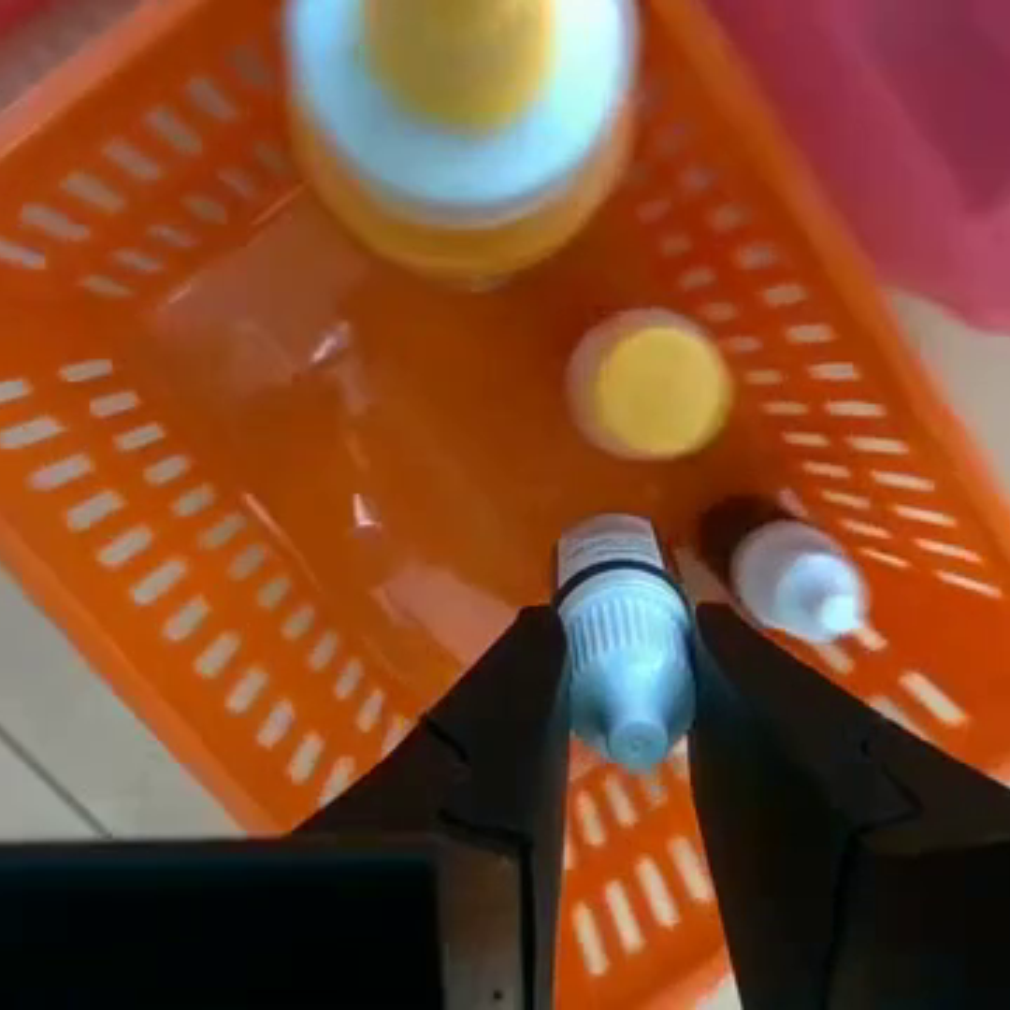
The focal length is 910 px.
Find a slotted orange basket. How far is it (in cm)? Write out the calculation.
Location: (32, 422)
Opposite edges: (115, 691), (836, 225)
Apparent span = √((836 − 115)² + (691 − 225)²) = 858 px
Real span ≈ 11.3 cm
Distance = focal length × real span ÷ apparent span = 910 × 11.3 ÷ 858 = 12.0 cm
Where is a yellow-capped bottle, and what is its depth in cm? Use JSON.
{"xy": [464, 99], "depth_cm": 6.9}
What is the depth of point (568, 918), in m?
0.16
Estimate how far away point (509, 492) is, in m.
0.18
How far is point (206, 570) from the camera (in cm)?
14.9
